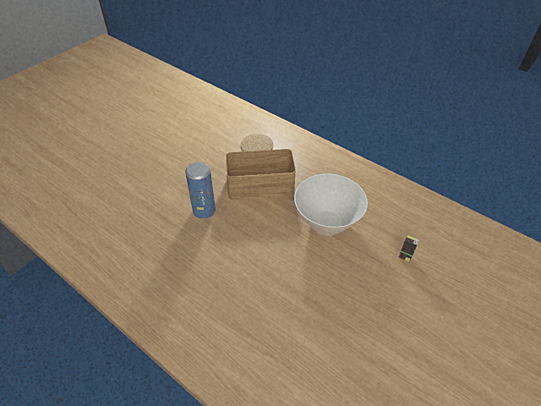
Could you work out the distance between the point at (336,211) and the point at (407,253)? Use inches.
7.4

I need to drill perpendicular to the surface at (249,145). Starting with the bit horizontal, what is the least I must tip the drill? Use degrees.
90

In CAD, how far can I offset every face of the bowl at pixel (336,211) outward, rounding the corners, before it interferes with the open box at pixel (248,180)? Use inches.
1.5

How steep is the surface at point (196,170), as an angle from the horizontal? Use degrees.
0

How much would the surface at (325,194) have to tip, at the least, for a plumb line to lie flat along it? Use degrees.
29

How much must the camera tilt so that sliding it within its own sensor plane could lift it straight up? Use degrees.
48

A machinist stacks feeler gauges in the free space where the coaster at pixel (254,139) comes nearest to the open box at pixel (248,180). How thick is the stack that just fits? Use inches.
2.6

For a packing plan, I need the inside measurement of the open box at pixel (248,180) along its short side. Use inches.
3.2

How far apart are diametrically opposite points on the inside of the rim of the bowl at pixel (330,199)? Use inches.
6.0

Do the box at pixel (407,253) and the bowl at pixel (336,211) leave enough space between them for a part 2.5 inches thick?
yes

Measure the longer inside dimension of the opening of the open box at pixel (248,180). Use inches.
6.1

